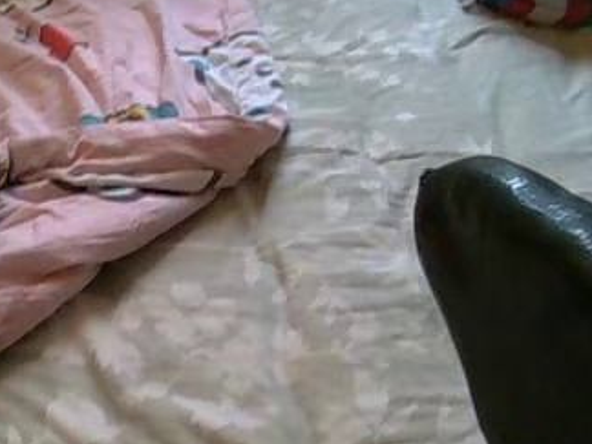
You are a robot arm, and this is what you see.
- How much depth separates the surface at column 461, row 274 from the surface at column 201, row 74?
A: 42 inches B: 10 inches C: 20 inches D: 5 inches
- C
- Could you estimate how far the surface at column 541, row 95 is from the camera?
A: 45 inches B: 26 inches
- B
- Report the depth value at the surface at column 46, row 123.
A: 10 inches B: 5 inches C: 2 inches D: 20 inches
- D
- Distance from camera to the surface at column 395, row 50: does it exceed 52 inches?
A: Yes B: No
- B
